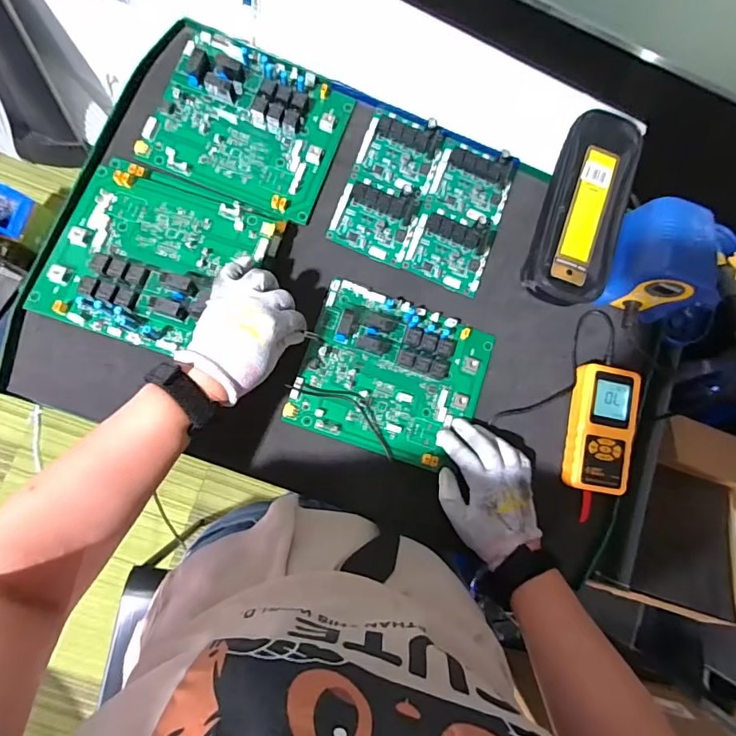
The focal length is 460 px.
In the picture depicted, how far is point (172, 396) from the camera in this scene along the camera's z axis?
14.78 inches

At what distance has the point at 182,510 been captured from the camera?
48.68 inches

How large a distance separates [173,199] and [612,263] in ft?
1.635

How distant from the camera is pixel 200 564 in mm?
407

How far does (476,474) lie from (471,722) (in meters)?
0.265

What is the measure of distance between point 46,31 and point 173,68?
806mm

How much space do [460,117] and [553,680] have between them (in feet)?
2.777

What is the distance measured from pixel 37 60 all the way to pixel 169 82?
2.682 ft

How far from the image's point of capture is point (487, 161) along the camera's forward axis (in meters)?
0.542

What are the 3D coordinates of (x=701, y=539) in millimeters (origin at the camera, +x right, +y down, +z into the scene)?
(596, 306, 809)

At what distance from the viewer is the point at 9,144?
123.5 cm

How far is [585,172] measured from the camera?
53.3 centimetres

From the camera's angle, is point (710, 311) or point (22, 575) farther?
point (710, 311)

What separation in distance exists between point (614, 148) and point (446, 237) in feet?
0.737

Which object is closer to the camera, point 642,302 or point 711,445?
point 642,302

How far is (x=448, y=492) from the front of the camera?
1.586ft

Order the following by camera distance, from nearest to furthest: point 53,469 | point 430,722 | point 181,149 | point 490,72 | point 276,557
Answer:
point 430,722 → point 53,469 → point 276,557 → point 181,149 → point 490,72

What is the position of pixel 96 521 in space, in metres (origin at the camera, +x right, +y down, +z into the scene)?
(-0.194, 0.109, 0.330)

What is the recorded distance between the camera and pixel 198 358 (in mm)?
396

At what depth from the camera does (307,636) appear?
0.794 feet

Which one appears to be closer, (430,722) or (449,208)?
(430,722)

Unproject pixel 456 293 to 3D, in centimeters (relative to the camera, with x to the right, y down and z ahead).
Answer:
(10.6, -8.9, 54.1)

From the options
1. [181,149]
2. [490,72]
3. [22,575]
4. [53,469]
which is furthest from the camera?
[490,72]
